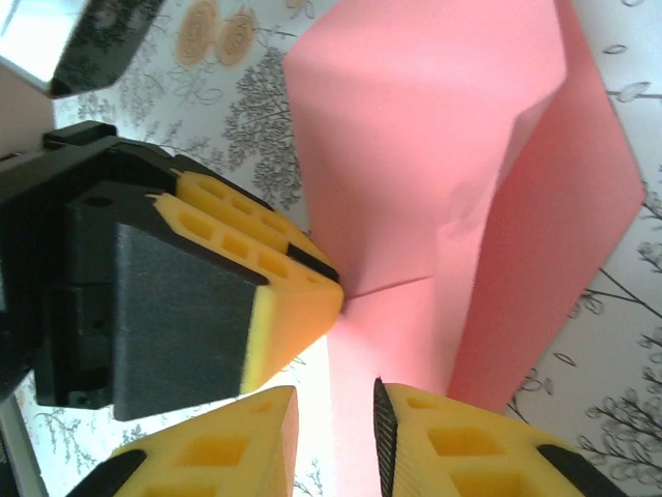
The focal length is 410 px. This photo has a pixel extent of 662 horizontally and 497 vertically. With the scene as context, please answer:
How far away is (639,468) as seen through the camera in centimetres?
8.8

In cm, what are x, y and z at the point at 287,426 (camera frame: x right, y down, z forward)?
(-0.9, 3.3, 7.4)

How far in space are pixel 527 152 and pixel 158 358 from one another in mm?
112

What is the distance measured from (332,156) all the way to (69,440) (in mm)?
265

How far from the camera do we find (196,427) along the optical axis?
0.070 metres

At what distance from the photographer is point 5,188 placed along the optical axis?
0.080 metres

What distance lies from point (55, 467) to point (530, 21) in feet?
1.202

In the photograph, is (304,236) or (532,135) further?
(304,236)

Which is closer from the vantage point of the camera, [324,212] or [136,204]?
[136,204]

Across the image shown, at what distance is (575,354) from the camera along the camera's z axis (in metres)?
0.098

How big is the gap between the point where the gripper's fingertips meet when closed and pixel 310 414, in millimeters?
58

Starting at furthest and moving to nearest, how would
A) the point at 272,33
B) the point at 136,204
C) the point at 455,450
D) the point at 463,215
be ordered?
1. the point at 272,33
2. the point at 463,215
3. the point at 136,204
4. the point at 455,450

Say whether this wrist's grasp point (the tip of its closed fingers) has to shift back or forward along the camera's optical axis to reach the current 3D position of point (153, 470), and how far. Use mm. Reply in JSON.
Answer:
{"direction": "back", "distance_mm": 36}

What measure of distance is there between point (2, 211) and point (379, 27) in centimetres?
13.0

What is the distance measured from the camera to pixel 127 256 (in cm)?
9.1

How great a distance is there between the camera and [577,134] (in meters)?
0.103

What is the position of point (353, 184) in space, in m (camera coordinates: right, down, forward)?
(0.007, -0.023, 0.147)

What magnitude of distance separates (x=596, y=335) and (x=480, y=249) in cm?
3.6

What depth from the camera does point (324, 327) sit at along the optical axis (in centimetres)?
12.9

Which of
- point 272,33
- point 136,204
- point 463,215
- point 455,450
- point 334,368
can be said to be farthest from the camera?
point 272,33

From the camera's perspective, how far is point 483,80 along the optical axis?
4.76 inches

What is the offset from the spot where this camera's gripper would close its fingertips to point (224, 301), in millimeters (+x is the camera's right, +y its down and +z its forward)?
(-28, -22, 6)

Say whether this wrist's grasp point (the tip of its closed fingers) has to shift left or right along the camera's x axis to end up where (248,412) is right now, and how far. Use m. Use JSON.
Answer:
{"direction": "left", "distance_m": 0.017}

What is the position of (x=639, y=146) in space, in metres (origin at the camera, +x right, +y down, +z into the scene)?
(0.072, -0.024, 0.094)

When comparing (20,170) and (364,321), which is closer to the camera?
(20,170)

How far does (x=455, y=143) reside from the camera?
12.4 centimetres

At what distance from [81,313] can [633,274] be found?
0.132 metres
